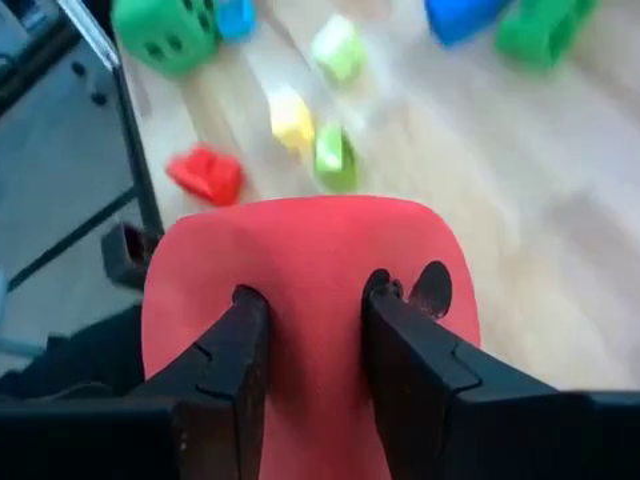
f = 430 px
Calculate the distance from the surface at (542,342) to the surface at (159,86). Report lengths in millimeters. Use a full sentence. The straight-line distance between the surface at (542,342) and the surface at (159,86) is 431 millimeters.
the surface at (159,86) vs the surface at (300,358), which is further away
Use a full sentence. As for the surface at (159,86) and the surface at (300,358), the farther away is the surface at (159,86).
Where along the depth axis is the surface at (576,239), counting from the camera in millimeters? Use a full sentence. In camera coordinates, the surface at (576,239) has a depth of 249 millimeters.
